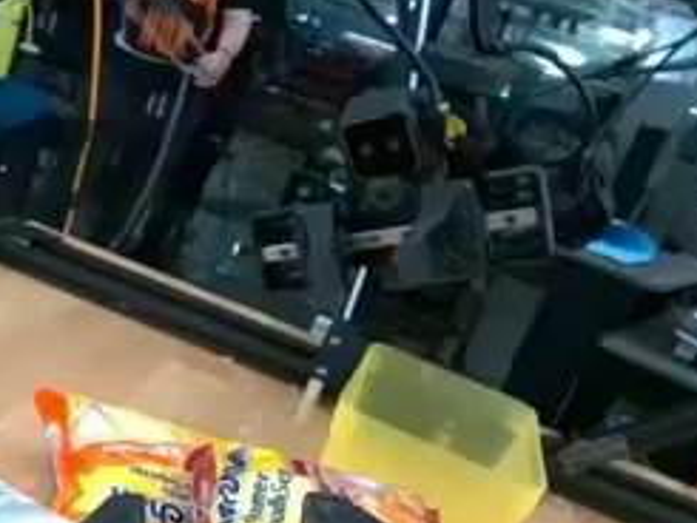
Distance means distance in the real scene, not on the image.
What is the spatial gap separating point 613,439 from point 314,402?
0.754 feet

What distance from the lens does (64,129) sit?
2171 millimetres

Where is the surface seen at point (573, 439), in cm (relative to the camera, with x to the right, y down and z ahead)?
(17.4, 14.4, 78.1)

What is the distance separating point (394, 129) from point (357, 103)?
30mm

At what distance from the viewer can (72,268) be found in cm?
78.5

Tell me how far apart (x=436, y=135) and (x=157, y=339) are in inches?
10.99

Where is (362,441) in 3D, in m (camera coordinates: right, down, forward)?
(0.008, 0.113, 0.583)

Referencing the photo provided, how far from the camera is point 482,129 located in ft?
2.109

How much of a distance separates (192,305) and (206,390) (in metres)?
0.144

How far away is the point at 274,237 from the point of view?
620mm

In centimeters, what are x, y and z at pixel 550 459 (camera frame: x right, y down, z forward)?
(15.7, 16.0, 77.9)

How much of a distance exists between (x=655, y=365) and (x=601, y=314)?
89 mm

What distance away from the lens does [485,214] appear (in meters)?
0.592

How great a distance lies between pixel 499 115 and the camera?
66.6 centimetres

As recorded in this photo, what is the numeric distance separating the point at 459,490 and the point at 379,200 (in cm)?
18.7

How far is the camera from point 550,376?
1186 mm

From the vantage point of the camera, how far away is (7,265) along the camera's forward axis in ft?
2.536

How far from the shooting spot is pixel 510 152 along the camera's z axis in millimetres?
660
